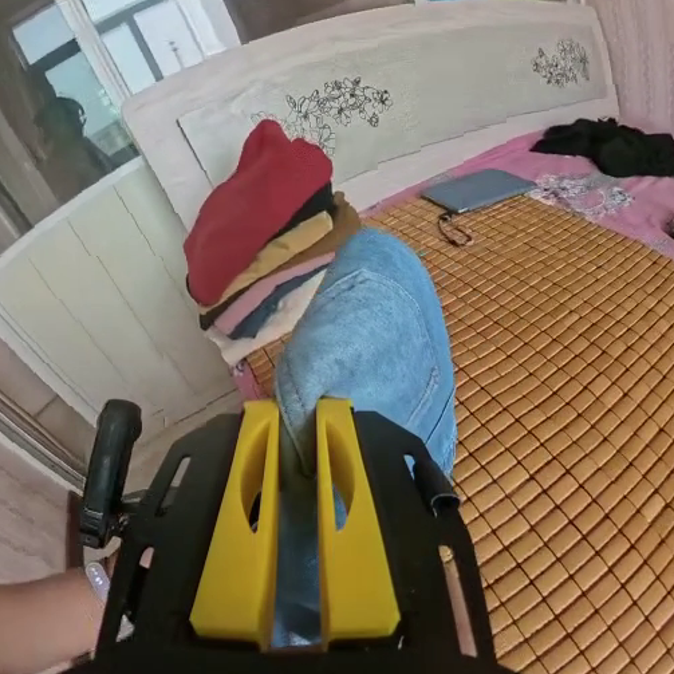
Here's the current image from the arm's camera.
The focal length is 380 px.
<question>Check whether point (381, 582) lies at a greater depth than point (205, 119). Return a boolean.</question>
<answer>False</answer>
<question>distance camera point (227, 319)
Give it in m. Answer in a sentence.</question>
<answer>Its depth is about 0.725 m.</answer>
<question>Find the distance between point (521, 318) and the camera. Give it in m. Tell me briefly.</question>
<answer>Somewhere near 0.599 m.</answer>
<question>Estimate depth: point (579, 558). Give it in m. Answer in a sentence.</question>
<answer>Point (579, 558) sits about 0.305 m away.</answer>
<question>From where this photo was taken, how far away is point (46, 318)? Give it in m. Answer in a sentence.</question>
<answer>I'd say 1.000 m.</answer>
